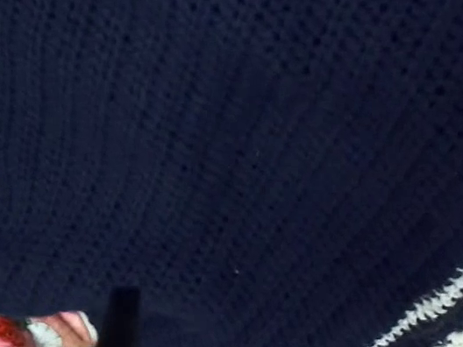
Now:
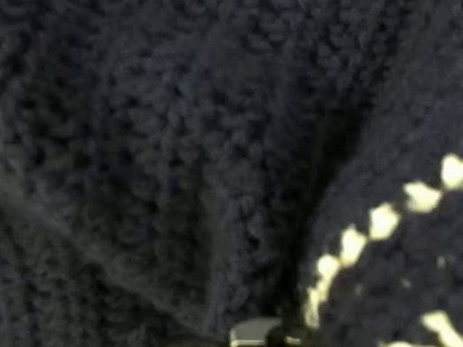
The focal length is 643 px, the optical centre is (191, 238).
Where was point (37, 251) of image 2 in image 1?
[188, 63]
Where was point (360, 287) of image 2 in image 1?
moved
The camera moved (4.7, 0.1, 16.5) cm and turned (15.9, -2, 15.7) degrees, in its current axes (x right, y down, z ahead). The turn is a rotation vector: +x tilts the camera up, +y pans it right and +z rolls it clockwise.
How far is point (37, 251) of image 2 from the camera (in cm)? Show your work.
Same point in image 1: (188, 63)
Lens distortion: small
Corrected for the turn = (188, 63) rotated by (-15.9, 2, -15.7) degrees = (188, 247)
Disparity in x = 188 − 37 = 151 px
Pixels from centre = 188 − 191 = -3 px
Depth = (focal length × move right − pixels from centre × move ahead) ÷ disparity = (643 × 4.7 − (-3) × 16.5) ÷ 151 = (3022.1 − (-49.5)) ÷ 151 = 3071.6 ÷ 151 = 20.3 cm
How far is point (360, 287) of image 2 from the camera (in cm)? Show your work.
Same point in image 1: it moved, so can't triangulate
Depth ≈ 11.3 cm
